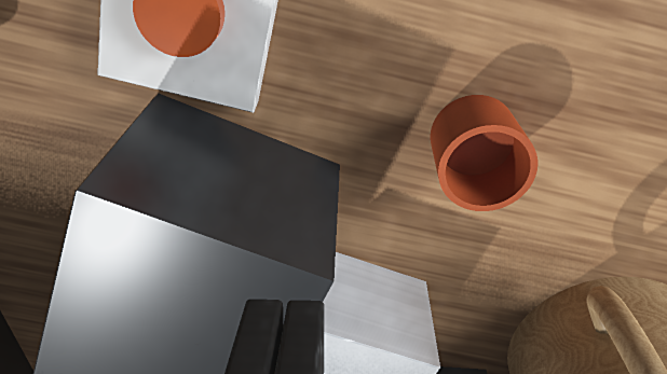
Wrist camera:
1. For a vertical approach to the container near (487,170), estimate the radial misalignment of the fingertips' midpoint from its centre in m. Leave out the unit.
0.060
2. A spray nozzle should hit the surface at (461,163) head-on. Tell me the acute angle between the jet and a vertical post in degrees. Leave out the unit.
0
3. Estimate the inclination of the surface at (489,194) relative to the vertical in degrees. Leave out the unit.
1
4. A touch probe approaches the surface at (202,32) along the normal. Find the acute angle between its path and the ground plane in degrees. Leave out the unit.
90
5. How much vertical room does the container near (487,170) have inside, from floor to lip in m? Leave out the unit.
0.022
